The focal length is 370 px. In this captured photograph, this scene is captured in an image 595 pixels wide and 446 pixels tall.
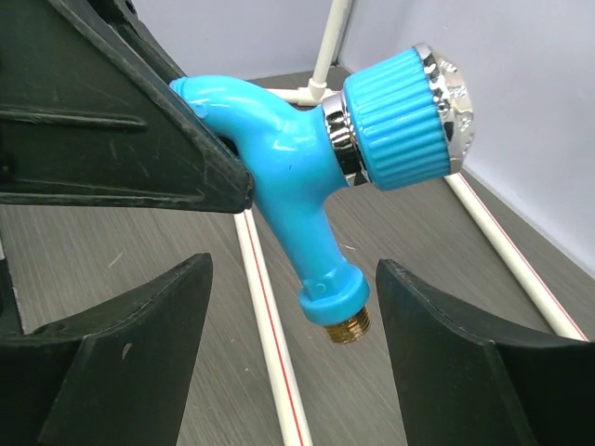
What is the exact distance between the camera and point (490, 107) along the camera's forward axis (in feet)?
2.112

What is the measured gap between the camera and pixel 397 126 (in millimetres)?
93

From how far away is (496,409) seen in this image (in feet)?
0.204

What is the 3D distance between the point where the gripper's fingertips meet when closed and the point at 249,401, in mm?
262

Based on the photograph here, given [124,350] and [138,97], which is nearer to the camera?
[124,350]

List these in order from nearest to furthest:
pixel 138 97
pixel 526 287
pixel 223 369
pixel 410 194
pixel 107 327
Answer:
pixel 107 327, pixel 138 97, pixel 223 369, pixel 526 287, pixel 410 194

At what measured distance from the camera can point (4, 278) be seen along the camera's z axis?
38.2 centimetres

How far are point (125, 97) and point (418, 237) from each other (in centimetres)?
50.1

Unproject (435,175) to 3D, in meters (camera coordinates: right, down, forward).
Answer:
(0.038, -0.013, 0.102)

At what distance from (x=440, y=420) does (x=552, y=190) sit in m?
0.659

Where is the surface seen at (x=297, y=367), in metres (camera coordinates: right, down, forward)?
(-0.002, 0.154, 0.385)

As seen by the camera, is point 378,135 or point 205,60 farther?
point 205,60

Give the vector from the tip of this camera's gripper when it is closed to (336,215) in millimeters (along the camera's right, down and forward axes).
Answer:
(58, -29, 389)

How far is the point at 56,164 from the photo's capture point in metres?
0.104

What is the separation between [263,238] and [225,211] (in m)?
0.376

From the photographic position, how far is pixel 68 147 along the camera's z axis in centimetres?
10.3

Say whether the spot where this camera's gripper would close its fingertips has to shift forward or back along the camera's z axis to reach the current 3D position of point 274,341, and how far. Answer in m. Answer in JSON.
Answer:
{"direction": "forward", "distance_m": 0.225}

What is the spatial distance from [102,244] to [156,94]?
392mm

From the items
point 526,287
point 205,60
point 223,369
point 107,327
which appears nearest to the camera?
point 107,327

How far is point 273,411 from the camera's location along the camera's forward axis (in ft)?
1.157

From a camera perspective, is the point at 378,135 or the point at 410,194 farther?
the point at 410,194

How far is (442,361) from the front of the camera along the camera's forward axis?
0.081 m

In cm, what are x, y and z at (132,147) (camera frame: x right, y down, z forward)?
(-4.8, -2.2, 10.4)

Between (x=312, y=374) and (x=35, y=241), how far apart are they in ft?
1.155

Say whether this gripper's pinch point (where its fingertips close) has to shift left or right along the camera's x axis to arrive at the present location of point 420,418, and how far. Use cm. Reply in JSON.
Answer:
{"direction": "right", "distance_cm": 3.5}

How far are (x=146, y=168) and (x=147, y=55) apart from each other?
0.154 ft

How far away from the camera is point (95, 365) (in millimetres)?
66
